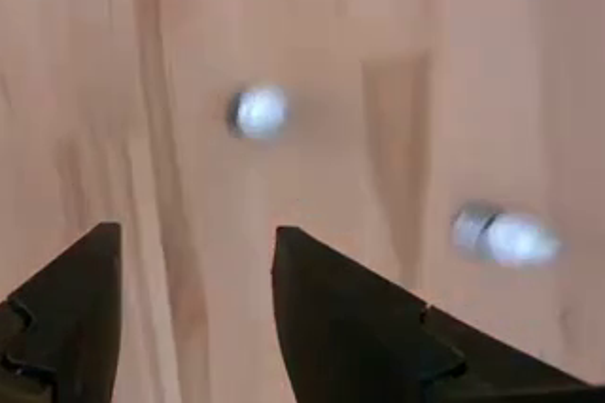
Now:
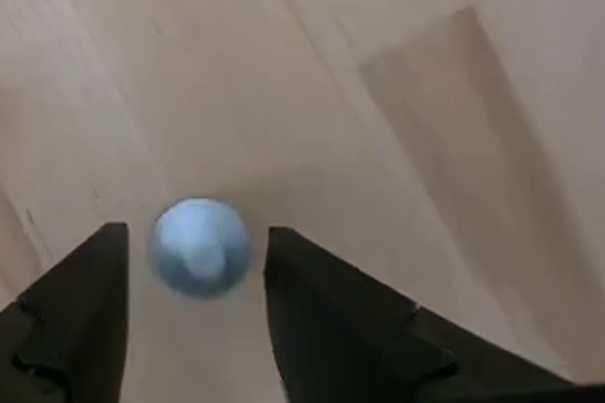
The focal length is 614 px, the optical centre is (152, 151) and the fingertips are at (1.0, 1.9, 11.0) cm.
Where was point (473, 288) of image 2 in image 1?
[374, 199]
